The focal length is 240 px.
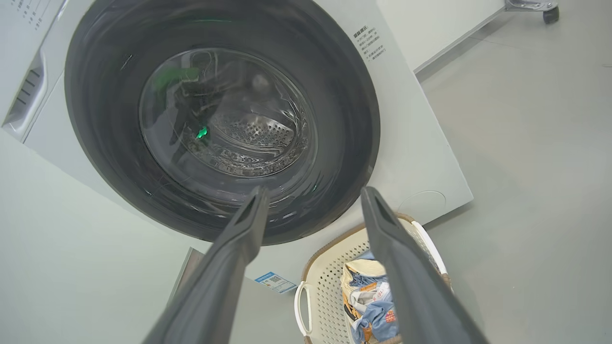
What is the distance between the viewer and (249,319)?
2.356 feet

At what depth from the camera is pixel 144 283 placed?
86.2cm

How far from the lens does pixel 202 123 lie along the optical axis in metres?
0.392

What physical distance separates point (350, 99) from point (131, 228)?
40.69 inches

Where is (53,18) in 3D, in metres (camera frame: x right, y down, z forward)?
(-0.324, -0.195, 0.283)

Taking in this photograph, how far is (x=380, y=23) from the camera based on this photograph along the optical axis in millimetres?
300

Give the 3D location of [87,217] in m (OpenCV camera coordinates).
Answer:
(-0.807, 0.181, 0.851)

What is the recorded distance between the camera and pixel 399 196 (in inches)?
18.58

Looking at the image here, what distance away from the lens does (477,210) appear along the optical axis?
0.503m

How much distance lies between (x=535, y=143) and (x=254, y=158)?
0.622 meters

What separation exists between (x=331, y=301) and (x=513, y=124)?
627 mm

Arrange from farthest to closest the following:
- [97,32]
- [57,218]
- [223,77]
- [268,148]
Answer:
[57,218] → [268,148] → [223,77] → [97,32]

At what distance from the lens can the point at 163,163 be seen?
390mm

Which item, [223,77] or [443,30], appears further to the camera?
[443,30]

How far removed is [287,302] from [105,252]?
27.58 inches

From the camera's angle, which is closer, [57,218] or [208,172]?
[208,172]

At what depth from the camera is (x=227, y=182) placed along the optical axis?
436mm

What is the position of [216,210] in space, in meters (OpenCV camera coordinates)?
(-0.155, 0.074, 0.417)

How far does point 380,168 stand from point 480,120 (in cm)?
44.7

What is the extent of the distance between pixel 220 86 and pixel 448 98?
77.6 centimetres

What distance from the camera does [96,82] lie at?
0.947 feet

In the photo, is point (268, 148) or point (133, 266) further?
point (133, 266)

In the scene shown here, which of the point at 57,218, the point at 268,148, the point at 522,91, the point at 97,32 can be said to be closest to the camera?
the point at 97,32
